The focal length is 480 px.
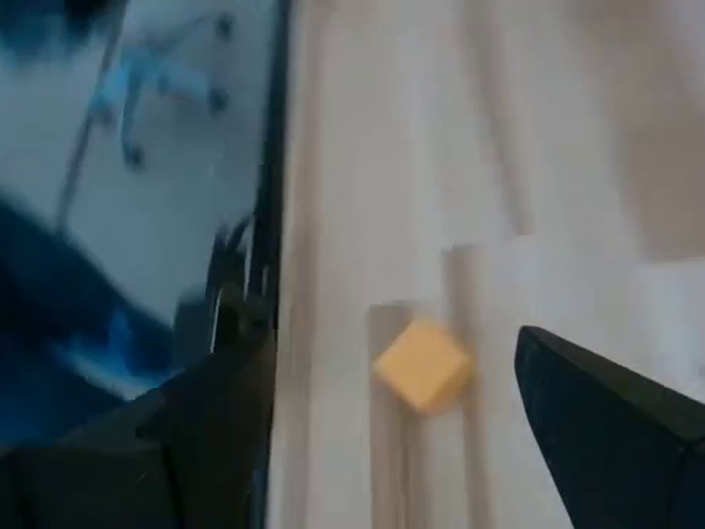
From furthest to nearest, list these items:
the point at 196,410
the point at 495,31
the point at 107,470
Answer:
the point at 495,31
the point at 196,410
the point at 107,470

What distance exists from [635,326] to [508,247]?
68mm

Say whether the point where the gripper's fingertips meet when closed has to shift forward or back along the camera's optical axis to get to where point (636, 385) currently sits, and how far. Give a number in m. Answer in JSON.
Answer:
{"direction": "back", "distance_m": 0.036}

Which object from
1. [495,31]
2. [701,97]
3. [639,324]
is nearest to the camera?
[639,324]

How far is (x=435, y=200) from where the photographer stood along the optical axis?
0.893 feet

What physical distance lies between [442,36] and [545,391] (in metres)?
0.290

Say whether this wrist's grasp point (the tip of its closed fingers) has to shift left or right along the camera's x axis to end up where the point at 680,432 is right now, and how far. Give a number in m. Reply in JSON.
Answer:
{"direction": "right", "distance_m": 0.032}

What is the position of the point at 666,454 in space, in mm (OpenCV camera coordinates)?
(41, 25, 61)

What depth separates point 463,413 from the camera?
223 millimetres

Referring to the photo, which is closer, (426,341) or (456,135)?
(426,341)

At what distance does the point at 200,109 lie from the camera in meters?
0.395

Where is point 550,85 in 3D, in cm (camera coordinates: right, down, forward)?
(11.3, -10.2, 27.1)

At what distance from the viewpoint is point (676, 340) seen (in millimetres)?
200

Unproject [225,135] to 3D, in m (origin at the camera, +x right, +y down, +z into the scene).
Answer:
(-0.100, -0.101, 0.369)

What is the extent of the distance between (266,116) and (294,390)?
208 mm

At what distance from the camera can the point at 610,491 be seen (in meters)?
0.072

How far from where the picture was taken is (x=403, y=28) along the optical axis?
1.102 ft

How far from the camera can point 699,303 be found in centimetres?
20.2

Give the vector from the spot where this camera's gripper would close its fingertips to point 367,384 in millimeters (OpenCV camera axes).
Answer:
(-1, 43, 138)

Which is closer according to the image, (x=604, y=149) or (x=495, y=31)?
(x=604, y=149)

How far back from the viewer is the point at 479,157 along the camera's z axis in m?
0.271

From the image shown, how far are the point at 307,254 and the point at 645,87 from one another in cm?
20.7

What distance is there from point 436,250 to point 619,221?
8.9 cm

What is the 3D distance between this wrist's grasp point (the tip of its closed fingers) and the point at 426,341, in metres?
0.108

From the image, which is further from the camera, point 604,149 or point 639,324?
point 604,149

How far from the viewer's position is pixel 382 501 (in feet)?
0.729

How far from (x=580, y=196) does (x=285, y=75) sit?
0.239 metres
